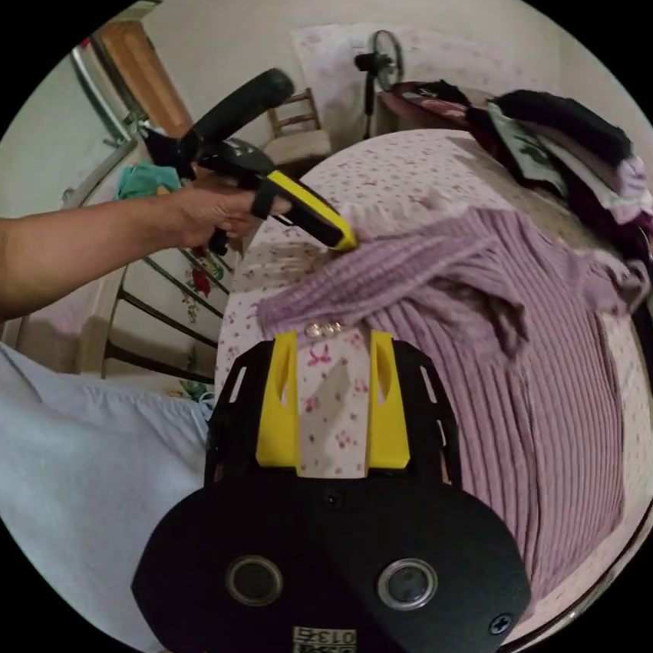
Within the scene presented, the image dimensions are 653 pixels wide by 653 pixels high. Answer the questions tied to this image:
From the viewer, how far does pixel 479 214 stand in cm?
25.8

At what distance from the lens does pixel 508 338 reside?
0.604 feet

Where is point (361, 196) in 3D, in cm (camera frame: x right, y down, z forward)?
(5.7, -21.6, 31.7)

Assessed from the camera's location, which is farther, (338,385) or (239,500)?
(338,385)

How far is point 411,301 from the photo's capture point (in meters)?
0.23

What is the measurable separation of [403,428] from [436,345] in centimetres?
16.8

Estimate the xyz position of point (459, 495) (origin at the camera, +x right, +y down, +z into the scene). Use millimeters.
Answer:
(36, 45, 40)

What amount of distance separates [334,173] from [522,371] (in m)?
0.44

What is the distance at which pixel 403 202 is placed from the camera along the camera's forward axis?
0.30m

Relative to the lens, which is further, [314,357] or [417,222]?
[417,222]

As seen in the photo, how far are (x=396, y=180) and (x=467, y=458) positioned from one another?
426 millimetres

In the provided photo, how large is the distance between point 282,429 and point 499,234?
1.196 ft

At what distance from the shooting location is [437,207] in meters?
0.28

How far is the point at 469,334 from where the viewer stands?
0.20 metres

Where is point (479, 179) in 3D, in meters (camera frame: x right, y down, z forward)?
(0.309, -0.302, 0.310)

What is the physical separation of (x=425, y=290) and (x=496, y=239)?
14.8 cm

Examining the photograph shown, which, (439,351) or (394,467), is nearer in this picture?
(394,467)

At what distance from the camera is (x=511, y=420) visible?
15.0 cm

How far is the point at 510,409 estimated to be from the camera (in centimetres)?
15.5

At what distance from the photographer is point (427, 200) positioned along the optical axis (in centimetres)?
29.4

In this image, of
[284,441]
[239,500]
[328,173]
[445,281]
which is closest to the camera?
[239,500]

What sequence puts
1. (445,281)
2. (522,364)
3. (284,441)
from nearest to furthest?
(284,441)
(522,364)
(445,281)

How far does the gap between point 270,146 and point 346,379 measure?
59.77 inches
